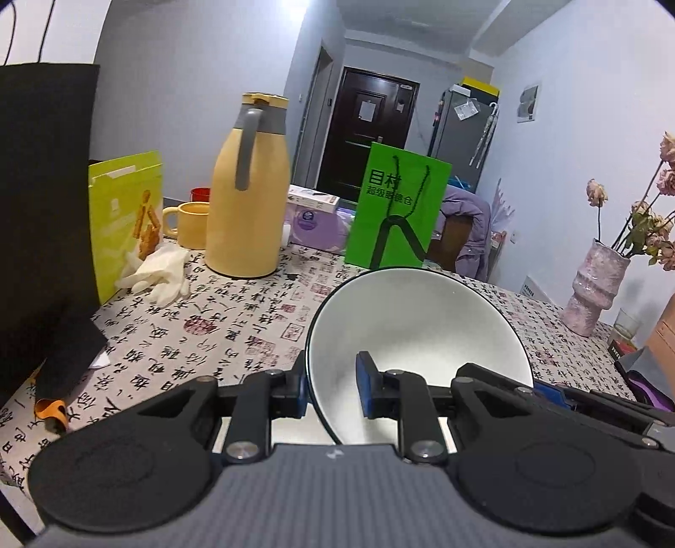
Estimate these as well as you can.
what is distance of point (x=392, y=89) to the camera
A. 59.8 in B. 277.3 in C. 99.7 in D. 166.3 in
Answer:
D
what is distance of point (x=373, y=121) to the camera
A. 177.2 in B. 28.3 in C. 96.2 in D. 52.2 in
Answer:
A
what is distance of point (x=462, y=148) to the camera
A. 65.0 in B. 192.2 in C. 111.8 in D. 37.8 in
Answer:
C
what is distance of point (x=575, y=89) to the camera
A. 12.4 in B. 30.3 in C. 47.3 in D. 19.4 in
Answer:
C
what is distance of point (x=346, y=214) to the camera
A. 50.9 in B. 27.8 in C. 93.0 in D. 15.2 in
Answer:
B
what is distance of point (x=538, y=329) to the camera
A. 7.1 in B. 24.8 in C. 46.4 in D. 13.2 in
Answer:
B
